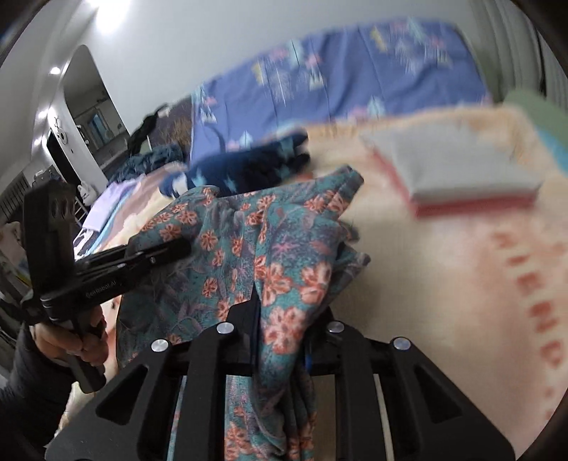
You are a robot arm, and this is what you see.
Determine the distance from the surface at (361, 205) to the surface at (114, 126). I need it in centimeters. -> 435.9cm
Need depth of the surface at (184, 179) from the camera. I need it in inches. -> 17.1in
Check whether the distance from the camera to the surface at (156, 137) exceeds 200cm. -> no
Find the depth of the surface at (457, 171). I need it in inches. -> 7.1in
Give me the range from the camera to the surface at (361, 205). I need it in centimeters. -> 25.1cm
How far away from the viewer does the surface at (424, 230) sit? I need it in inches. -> 7.2in
